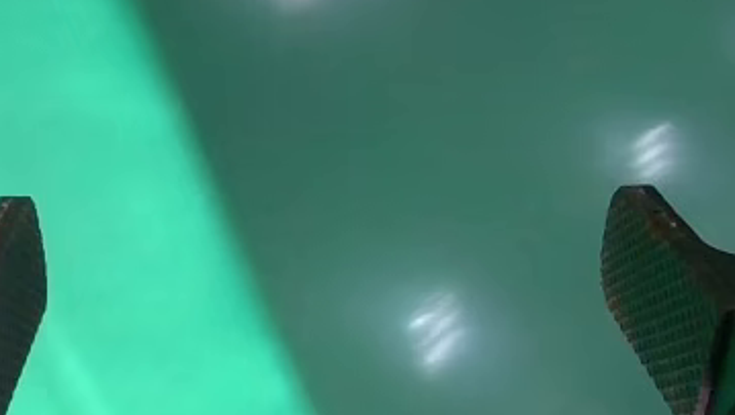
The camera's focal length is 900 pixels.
Of pixel (209, 289) and pixel (15, 127), the lower depth value goes to pixel (15, 127).
Checking pixel (144, 350) against pixel (441, 223), the farther from the camera turns out to be pixel (441, 223).
In camera coordinates, pixel (484, 375) has a depth of 22.4 in.
Pixel (551, 356) lies at roughly 23.9 in from the camera.
The vector from pixel (209, 289) to pixel (144, 350) has a length of 1.7 in.
